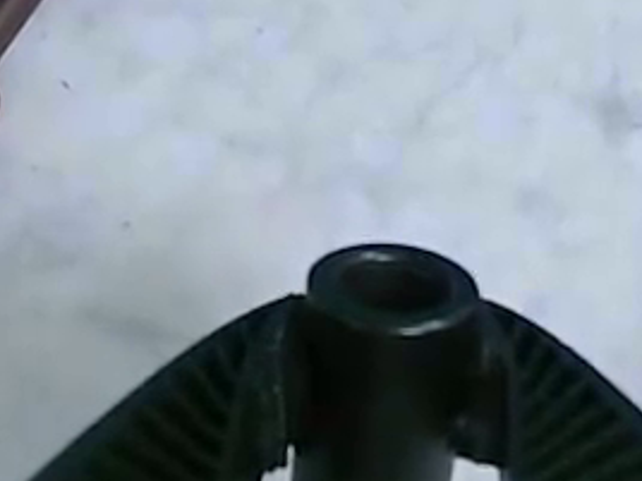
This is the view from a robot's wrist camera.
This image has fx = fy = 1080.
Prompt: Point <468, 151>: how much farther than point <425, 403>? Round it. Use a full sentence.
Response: How much farther point <468, 151> is than point <425, 403> from the camera: 5 inches.

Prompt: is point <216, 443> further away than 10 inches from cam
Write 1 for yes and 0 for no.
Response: 0

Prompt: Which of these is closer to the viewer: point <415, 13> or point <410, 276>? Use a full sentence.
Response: In this photo, of point <415, 13> and point <410, 276>, the one closer to the camera is point <410, 276>.

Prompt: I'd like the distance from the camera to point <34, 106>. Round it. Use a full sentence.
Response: The z-distance from the camera to point <34, 106> is 9 inches.

